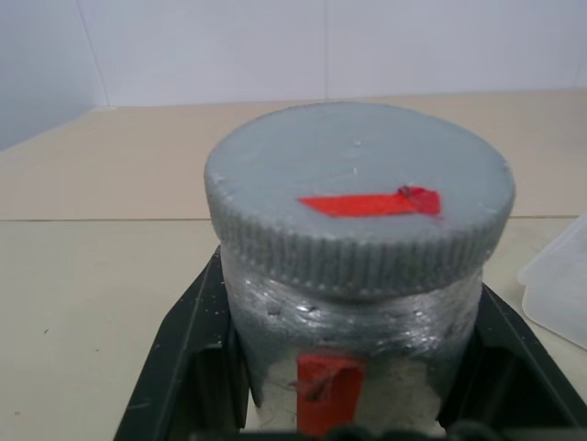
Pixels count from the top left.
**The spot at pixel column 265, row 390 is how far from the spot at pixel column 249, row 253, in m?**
0.028 metres

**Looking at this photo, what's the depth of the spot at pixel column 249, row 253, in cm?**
5.3 centimetres

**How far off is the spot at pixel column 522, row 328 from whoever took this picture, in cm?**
6.5 centimetres

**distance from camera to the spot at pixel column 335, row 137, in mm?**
64 millimetres

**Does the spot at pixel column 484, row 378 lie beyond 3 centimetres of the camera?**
yes

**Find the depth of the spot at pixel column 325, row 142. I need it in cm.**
6.3 centimetres

